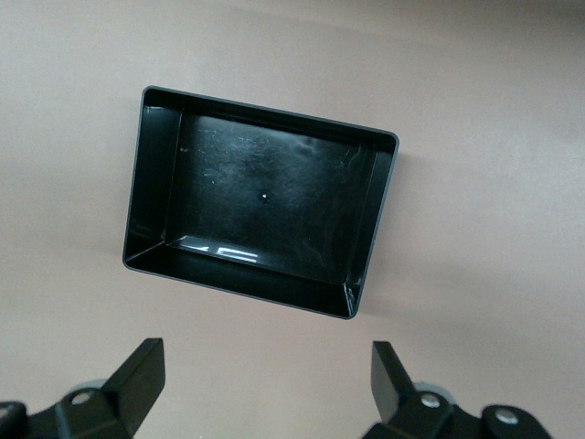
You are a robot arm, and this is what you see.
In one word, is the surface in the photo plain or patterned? Plain
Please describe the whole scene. An empty black rectangular container with raised sides sits slightly tilted on a plain, pale beige surface. Two dark gripper fingers reach in from the bottom corners of the picture.
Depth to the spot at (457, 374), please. 21.7 inches.
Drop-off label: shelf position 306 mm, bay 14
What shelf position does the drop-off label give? The label gives a shelf position of 306 mm.
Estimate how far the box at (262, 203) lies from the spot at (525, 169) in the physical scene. 15.0 inches.
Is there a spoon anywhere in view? No, there's no spoon.
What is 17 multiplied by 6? It's 102.
